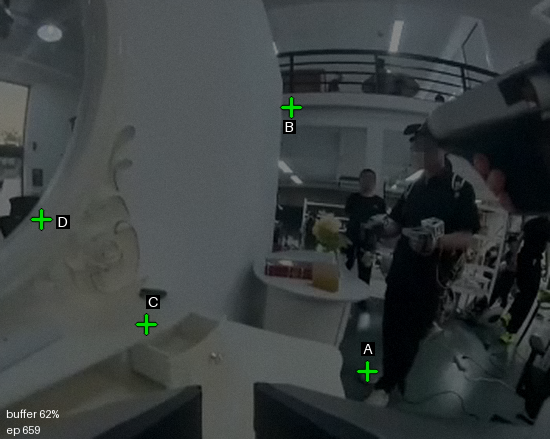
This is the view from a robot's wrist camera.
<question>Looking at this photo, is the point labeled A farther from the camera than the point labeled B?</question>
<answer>No</answer>
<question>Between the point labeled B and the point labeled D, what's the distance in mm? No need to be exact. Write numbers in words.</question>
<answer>Three thousand six hundred eighty-three millimetres</answer>
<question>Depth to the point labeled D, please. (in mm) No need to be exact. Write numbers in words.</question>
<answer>Two hundred sixteen millimetres</answer>
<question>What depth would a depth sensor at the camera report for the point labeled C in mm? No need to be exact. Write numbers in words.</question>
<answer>Two hundred eighty-three millimetres</answer>
